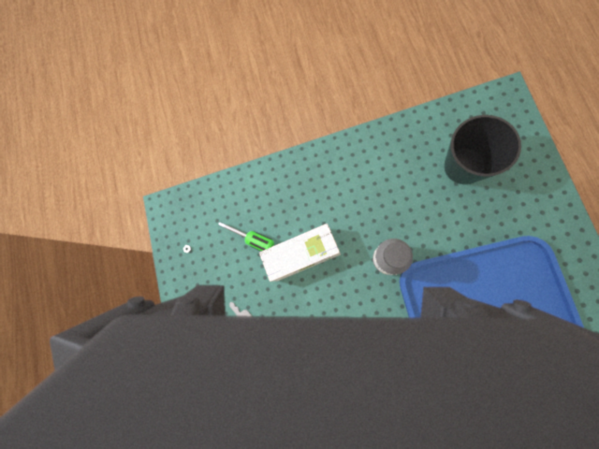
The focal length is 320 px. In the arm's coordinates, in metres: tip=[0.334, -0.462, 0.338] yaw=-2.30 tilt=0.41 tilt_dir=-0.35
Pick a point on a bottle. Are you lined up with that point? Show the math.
Bottle: at (393, 256)
Spot straight below the gripper: (345, 287)
Offset right in the picture ≈ 0.058 m
Offset up in the picture ≈ 0.039 m
Picture right, in the arm's axes = (cos(yaw), sin(yaw)) = (cos(-2.30), sin(-2.30)) = (-0.666, -0.746)
Picture up, in the arm's axes = (-sin(yaw), cos(yaw)) = (0.746, -0.666)
Move = offset right · picture right + offset up · picture up = 0.058 · (-0.666, -0.746) + 0.039 · (0.746, -0.666) = (-0.010, -0.069) m
New position = tip + move = (0.334, -0.462) + (-0.010, -0.069) = (0.324, -0.531) m
Distance to move = √((-0.010)² + (-0.069)²) = 0.070 m
Lined up (within 0.02 m)? 0.070 ≥ 0.02, so no
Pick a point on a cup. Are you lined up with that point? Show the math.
Cup: at (482, 149)
Spot straight below the gripper: (345, 287)
Offset right in the picture ≈ 0.195 m
Offset up in the picture ≈ 0.194 m
Picture right, in the arm's axes = (cos(yaw), sin(yaw)) = (cos(-2.30), sin(-2.30)) = (-0.666, -0.746)
Picture up, in the arm's axes = (-sin(yaw), cos(yaw)) = (0.746, -0.666)
Move = offset right · picture right + offset up · picture up = 0.195 · (-0.666, -0.746) + 0.194 · (0.746, -0.666) = (0.015, -0.275) m
New position = tip + move = (0.334, -0.462) + (0.015, -0.275) = (0.349, -0.737) m
Distance to move = √(0.015² + (-0.275)²) = 0.275 m
Lined up (within 0.02 m)? 0.275 ≥ 0.02, so no
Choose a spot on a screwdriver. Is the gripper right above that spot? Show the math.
Screwdriver: at (253, 238)
Spot straight below the gripper: (345, 287)
Offset right in the picture ≈ -0.136 m
Offset up in the picture ≈ 0.069 m
Picture right, in the arm's axes = (cos(yaw), sin(yaw)) = (cos(-2.30), sin(-2.30)) = (-0.666, -0.746)
Picture up, in the arm's axes = (-sin(yaw), cos(yaw)) = (0.746, -0.666)
Move = offset right · picture right + offset up · picture up = -0.136 · (-0.666, -0.746) + 0.069 · (0.746, -0.666) = (0.142, 0.056) m
New position = tip + move = (0.334, -0.462) + (0.142, 0.056) = (0.476, -0.406) m
Distance to move = √(0.142² + 0.056²) = 0.153 m
Lined up (within 0.02 m)? 0.153 ≥ 0.02, so no
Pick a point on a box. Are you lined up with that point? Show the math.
Box: at (299, 253)
Spot straight below the gripper: (345, 287)
Offset right in the picture ≈ -0.060 m
Offset up in the picture ≈ 0.045 m
Picture right, in the arm's axes = (cos(yaw), sin(yaw)) = (cos(-2.30), sin(-2.30)) = (-0.666, -0.746)
Picture up, in the arm's axes = (-sin(yaw), cos(yaw)) = (0.746, -0.666)
Move = offset right · picture right + offset up · picture up = -0.060 · (-0.666, -0.746) + 0.045 · (0.746, -0.666) = (0.074, 0.015) m
New position = tip + move = (0.334, -0.462) + (0.074, 0.015) = (0.408, -0.447) m
Distance to move = √(0.074² + 0.015²) = 0.076 m
Lined up (within 0.02 m)? 0.076 ≥ 0.02, so no
